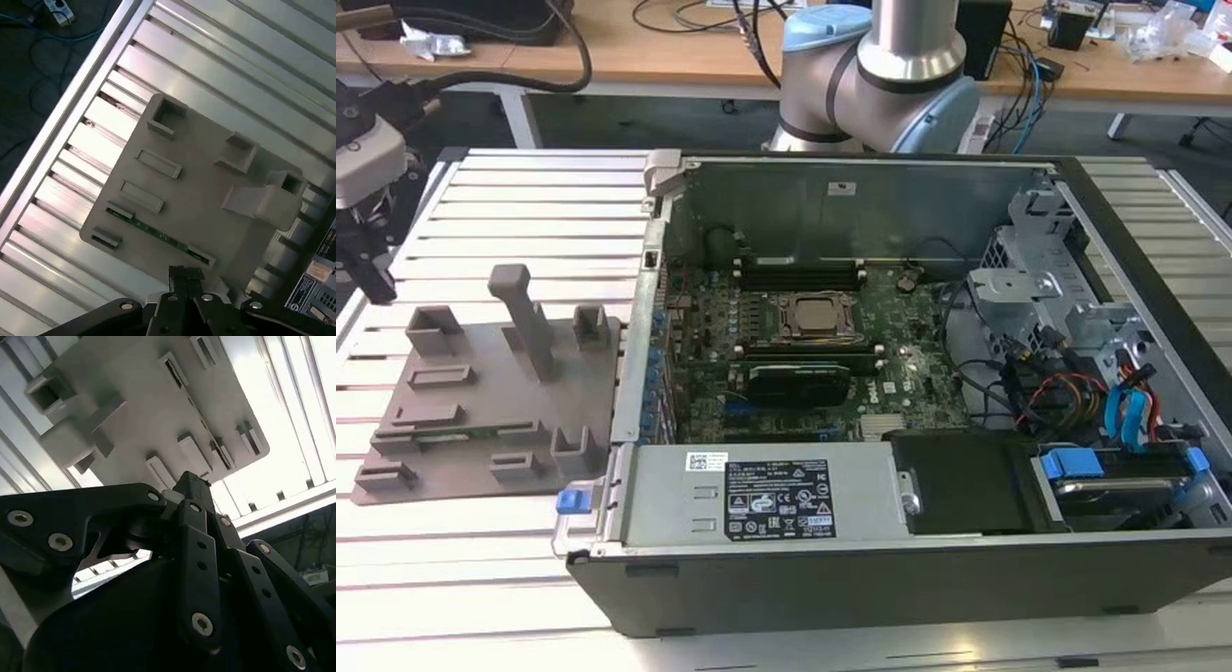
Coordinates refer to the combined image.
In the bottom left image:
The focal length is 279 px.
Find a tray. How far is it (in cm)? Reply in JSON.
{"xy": [139, 399], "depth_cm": 31.0}
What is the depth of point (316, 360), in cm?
28.7
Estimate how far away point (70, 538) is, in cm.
7.8
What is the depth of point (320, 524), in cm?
131.4
